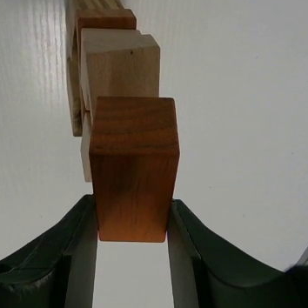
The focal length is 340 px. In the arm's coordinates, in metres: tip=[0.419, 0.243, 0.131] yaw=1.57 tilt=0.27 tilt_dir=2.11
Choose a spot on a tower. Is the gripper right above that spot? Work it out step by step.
Tower: at (115, 62)
Spot straight below the gripper: (131, 203)
Error right in the picture: about 0.001 m
Error up in the picture: about 0.052 m
Picture right, in the arm's axes = (cos(yaw), sin(yaw)) = (cos(1.57), sin(1.57)) = (0.001, 1.000)
Picture up, in the arm's axes = (-sin(yaw), cos(yaw)) = (-1.000, 0.001)
Move = error right * picture right + error up * picture up = 0.001 * (0.001, 1.000) + 0.052 * (-1.000, 0.001) = (-0.052, 0.001) m
Target = tip + move = (0.419, 0.243) + (-0.052, 0.001) = (0.367, 0.244) m
Distance to move = sqrt((-0.052)^2 + 0.001^2) = 0.052 m
Lined up (within 0.02 m)? 0.052 >= 0.02, so no
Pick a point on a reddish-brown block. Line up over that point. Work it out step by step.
Reddish-brown block: at (133, 163)
Spot straight below the gripper: (131, 203)
Error right in the picture: about -0.002 m
Error up in the picture: about 0.037 m
Picture right, in the arm's axes = (cos(yaw), sin(yaw)) = (cos(1.57), sin(1.57)) = (0.001, 1.000)
Picture up, in the arm's axes = (-sin(yaw), cos(yaw)) = (-1.000, 0.001)
Move = error right * picture right + error up * picture up = -0.002 * (0.001, 1.000) + 0.037 * (-1.000, 0.001) = (-0.037, -0.002) m
Target = tip + move = (0.419, 0.243) + (-0.037, -0.002) = (0.382, 0.241) m
Distance to move = sqrt((-0.037)^2 + (-0.002)^2) = 0.037 m
Lined up before moving (within 0.02 m)? 0.037 >= 0.02, so no
